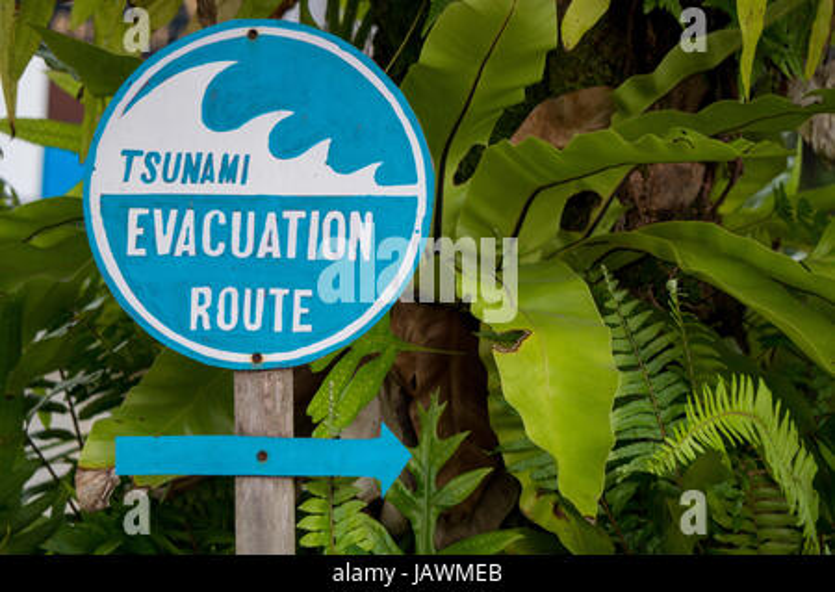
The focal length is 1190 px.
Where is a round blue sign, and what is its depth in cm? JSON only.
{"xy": [256, 195], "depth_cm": 147.6}
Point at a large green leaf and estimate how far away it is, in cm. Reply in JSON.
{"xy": [566, 173], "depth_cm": 172.2}
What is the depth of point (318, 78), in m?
1.506
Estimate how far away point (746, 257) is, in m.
1.709
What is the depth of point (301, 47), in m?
1.506
